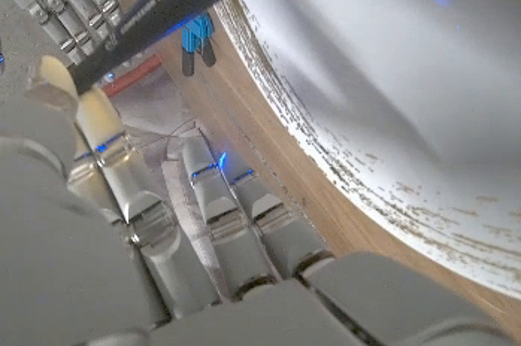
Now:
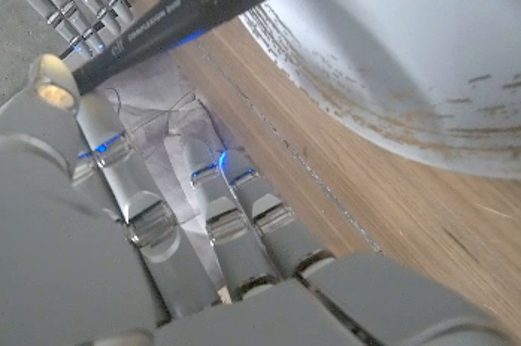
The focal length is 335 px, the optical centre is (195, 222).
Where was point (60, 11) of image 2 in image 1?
[74, 39]
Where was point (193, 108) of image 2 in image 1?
[192, 135]
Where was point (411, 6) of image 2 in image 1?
[427, 122]
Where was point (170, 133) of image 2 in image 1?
[169, 158]
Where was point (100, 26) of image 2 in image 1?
hidden
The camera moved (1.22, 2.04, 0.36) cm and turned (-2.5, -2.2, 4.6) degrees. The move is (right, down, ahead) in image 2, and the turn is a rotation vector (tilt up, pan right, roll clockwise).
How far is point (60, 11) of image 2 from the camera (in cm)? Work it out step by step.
Same point in image 1: (74, 39)
Lens distortion: small, but non-square pixels can throw off triangulation
Depth ≈ 37.9 cm
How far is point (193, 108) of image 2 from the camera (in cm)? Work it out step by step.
Same point in image 1: (192, 135)
Lens distortion: small, but non-square pixels can throw off triangulation
Depth ≈ 73.3 cm
